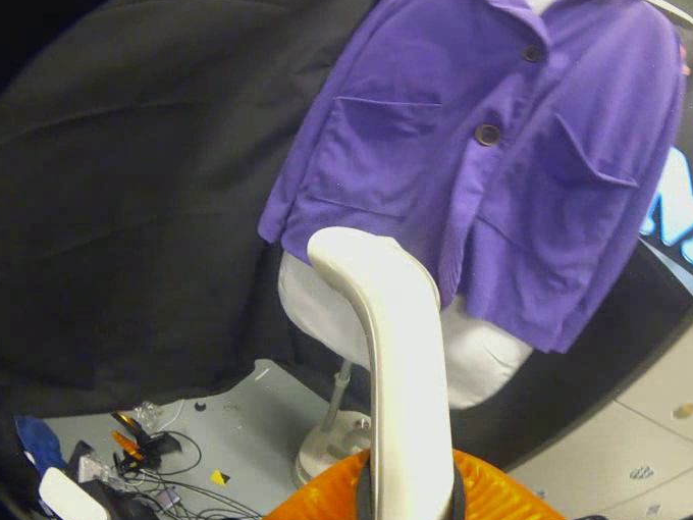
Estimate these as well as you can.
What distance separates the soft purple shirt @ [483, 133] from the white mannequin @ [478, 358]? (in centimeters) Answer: 25.2
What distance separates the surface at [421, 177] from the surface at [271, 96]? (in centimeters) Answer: 68.7
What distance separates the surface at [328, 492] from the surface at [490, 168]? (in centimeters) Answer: 28.0
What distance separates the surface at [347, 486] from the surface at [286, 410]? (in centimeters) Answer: 128.9
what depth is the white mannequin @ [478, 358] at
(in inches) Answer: 12.0
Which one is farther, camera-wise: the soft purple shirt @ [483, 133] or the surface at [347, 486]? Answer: soft purple shirt @ [483, 133]
